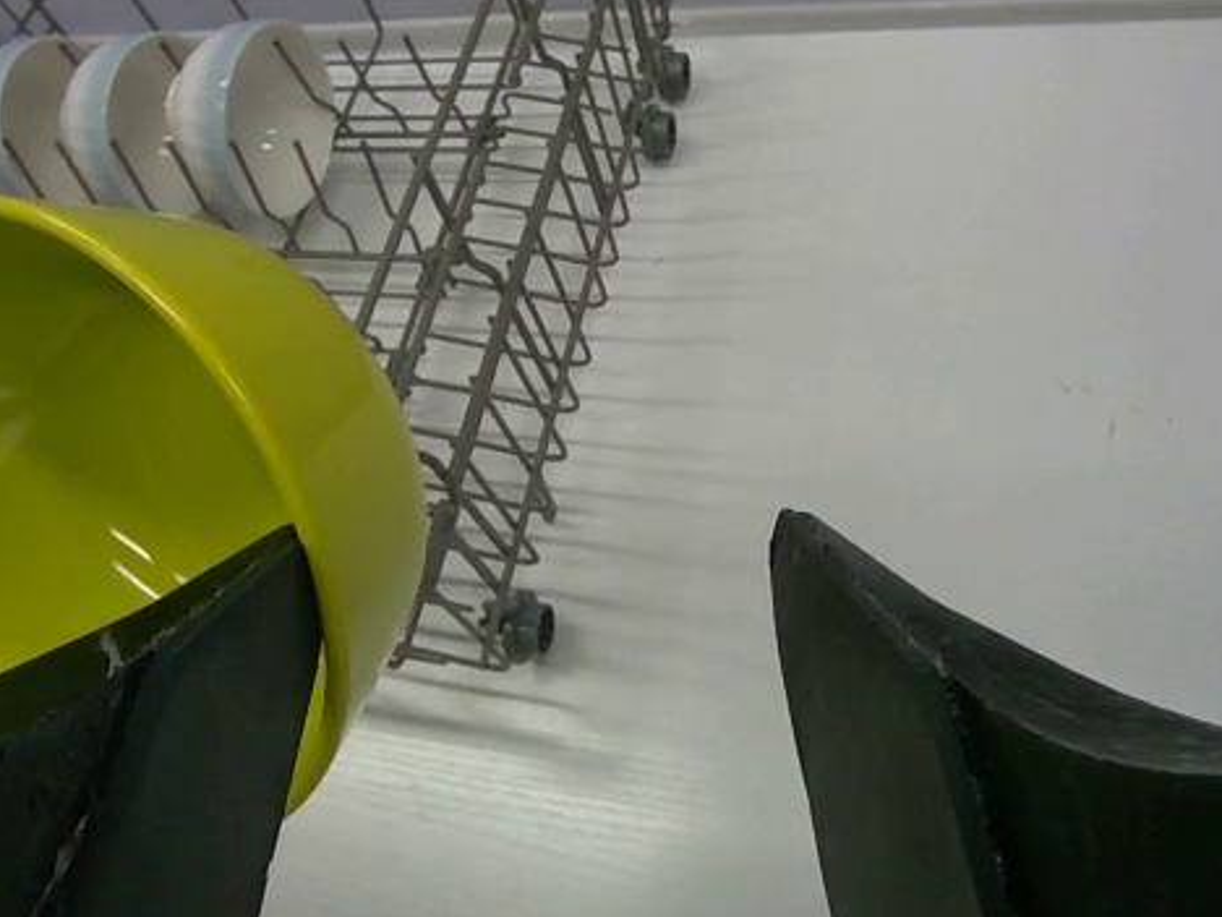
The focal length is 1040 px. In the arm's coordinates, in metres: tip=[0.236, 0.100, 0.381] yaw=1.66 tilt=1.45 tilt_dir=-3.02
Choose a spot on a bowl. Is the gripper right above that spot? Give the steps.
Bowl: pixel (84, 398)
Where the gripper would land: (783, 885)
Gap right in the image ≈ -0.098 m
Gap up in the image ≈ 0.047 m
Image right, in the arm's axes = (cos(yaw), sin(yaw)) = (cos(1.66), sin(1.66)) = (-0.089, 0.996)
Image up, in the arm's axes = (-sin(yaw), cos(yaw)) = (-0.996, -0.089)
Move = gap right × image right + gap up × image up = -0.098 × (-0.089, 0.996) + 0.047 × (-0.996, -0.089) = (-0.038, -0.102) m
New position = tip + move = (0.236, 0.100) + (-0.038, -0.102) = (0.198, -0.002) m
Length of the move = √((-0.038)² + (-0.102)²) = 0.109 m
Lined up (within 0.02 m)? 0.109 ≥ 0.02, so no
